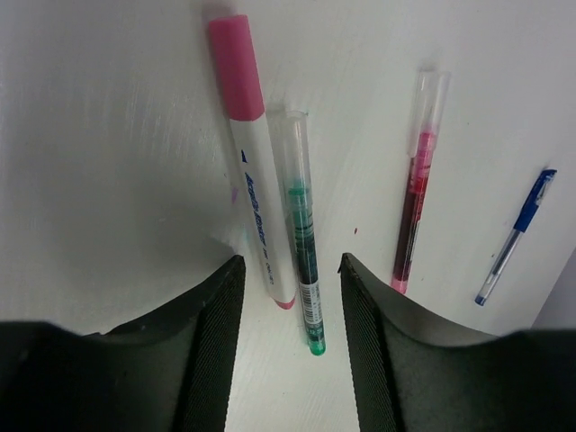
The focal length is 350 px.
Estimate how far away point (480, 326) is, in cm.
41.6
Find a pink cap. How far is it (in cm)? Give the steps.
Location: (232, 49)
Opposite edges: (218, 72), (256, 65)
Size in pixels = sqrt((256 - 218)^2 + (72 - 65)^2) = 39 px
True size ≈ 1.3 cm
Distance = focal length * true size / size in pixels = 350 * 1.3 / 39 = 11.7 cm
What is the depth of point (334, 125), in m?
0.155
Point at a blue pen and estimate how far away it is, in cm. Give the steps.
Location: (535, 198)
Opposite edges: (480, 305), (549, 169)
Size in pixels = sqrt((549 - 480)^2 + (305 - 169)^2) = 153 px
True size ≈ 14.9 cm
Distance = focal length * true size / size in pixels = 350 * 14.9 / 153 = 34.1 cm
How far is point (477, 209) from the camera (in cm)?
27.9
